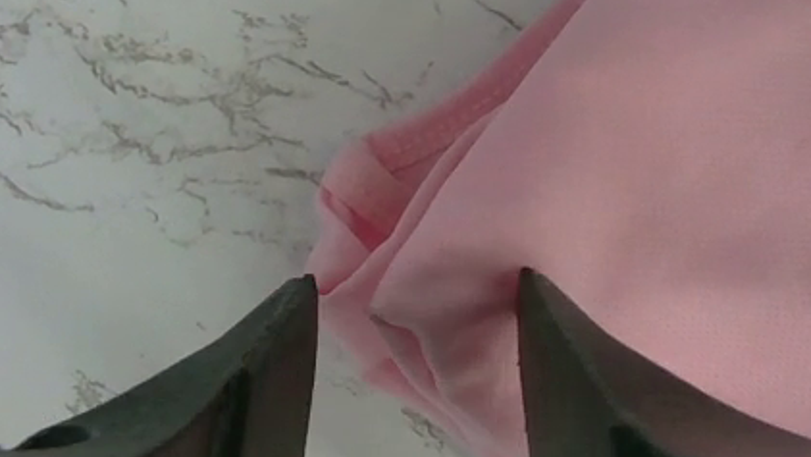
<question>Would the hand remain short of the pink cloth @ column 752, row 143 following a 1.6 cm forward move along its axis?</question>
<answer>yes</answer>
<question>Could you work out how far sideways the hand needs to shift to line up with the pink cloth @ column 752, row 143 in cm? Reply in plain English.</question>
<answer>7.1 cm to the right to line up with the pink cloth @ column 752, row 143.</answer>
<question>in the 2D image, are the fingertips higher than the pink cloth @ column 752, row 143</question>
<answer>No.</answer>
